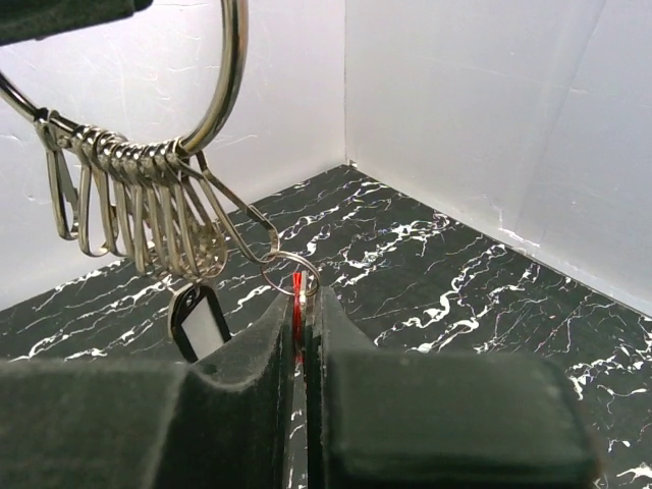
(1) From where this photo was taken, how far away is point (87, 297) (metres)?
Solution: Its depth is about 0.560 metres.
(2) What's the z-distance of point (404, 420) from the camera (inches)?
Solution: About 1.4 inches.
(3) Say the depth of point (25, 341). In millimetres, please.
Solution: Point (25, 341) sits about 501 millimetres away.
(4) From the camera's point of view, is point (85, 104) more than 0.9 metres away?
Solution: no
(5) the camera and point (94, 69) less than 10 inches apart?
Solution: no
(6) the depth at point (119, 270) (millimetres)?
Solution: The camera is 605 millimetres from point (119, 270).
